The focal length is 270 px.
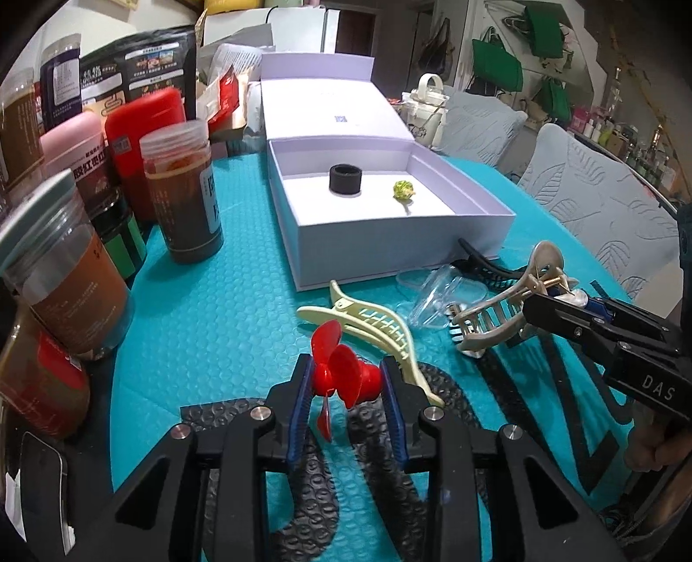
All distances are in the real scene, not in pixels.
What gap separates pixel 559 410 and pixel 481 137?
2.735ft

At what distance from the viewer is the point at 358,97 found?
39.6cm

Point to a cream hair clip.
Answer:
[376,325]

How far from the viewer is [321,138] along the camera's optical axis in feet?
1.08

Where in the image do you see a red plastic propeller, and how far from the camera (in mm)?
[339,373], 102 mm

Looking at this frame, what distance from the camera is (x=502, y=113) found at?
2.060 ft

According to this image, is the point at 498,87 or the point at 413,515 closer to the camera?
the point at 413,515

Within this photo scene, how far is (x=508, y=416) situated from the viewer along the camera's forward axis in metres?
0.14

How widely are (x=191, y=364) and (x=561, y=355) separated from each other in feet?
0.98

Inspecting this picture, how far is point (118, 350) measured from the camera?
0.14 meters

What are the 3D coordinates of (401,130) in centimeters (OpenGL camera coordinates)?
(8.8, 24.1, -37.3)

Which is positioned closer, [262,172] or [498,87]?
[262,172]

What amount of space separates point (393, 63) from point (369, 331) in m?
3.61

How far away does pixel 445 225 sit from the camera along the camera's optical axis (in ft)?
0.68

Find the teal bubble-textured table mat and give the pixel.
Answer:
[205, 312]

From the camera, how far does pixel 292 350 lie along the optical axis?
0.17 meters

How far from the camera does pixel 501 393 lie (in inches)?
6.06

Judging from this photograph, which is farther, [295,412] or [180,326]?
[180,326]

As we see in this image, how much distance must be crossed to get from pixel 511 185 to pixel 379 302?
17.56 inches

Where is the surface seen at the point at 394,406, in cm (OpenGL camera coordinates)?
(1.7, -4.2, -8.3)
